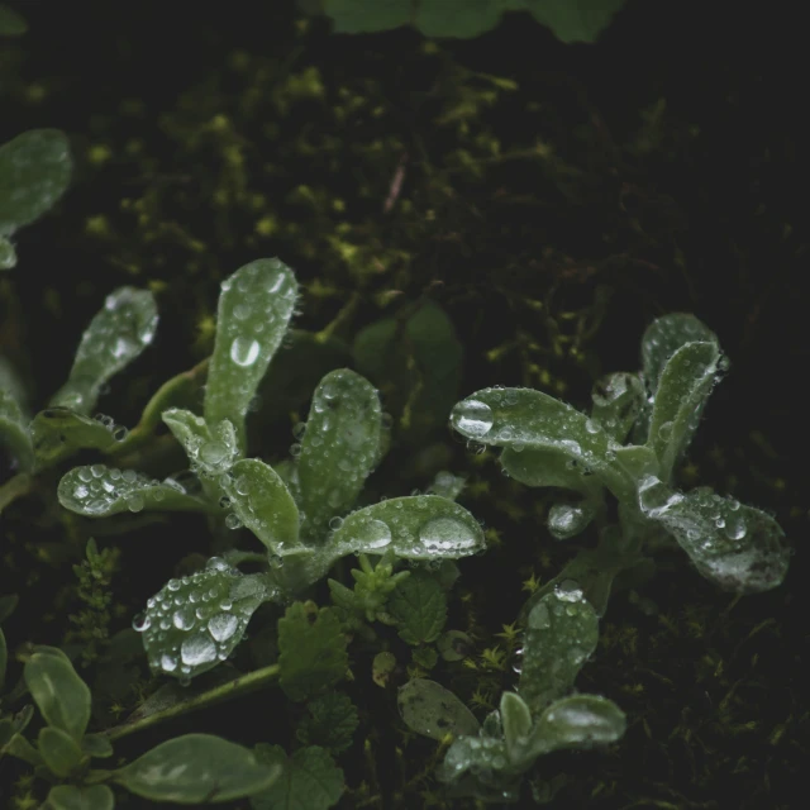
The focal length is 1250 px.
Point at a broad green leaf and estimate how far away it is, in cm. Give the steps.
Position in the image: (247, 337)
Edges: (219, 420), (272, 258)
Size in the image = √((272 − 219)² + (420 − 258)²) = 170 px
True size ≈ 2.1 cm
Depth = focal length × true size ÷ size in the image = 1250 × 2.1 ÷ 170 = 15.4 cm
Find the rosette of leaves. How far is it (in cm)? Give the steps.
Position in the image: (267, 491)
Edges: (191, 677), (294, 279)
Size in the image = √((294 − 191)² + (677 − 279)²) = 411 px
True size ≈ 4.7 cm
Depth = focal length × true size ÷ size in the image = 1250 × 4.7 ÷ 411 = 14.3 cm
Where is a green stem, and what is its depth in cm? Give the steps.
Position in the image: (199, 701)
Edges: (106, 737), (277, 671)
Size in the image = √((277 − 106)² + (737 − 671)²) = 183 px
True size ≈ 2.0 cm
Depth = focal length × true size ÷ size in the image = 1250 × 2.0 ÷ 183 = 13.7 cm
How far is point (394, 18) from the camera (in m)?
0.175
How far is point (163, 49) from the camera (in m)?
0.194
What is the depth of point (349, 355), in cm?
16.7
